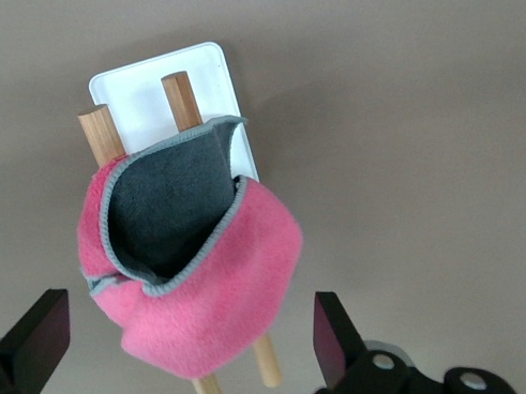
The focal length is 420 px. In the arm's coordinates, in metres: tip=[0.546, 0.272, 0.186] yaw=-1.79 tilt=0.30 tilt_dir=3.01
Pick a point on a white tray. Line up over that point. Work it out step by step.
White tray: at (132, 89)
Going straight down, the gripper lands at: (196, 207)
Error right in the picture ≈ -0.050 m
Error up in the picture ≈ 0.037 m
Picture right, in the arm's axes = (cos(yaw), sin(yaw)) = (cos(-1.79), sin(-1.79)) = (-0.217, -0.976)
Picture up, in the arm's axes = (-sin(yaw), cos(yaw)) = (0.976, -0.217)
Move = error right × picture right + error up × picture up = -0.050 × (-0.217, -0.976) + 0.037 × (0.976, -0.217) = (0.047, 0.041) m
Target = tip + move = (0.546, 0.272) + (0.047, 0.041) = (0.593, 0.313) m
Length of the move = √(0.047² + 0.041²) = 0.062 m
Lined up already (within 0.02 m)? 0.062 ≥ 0.02, so no
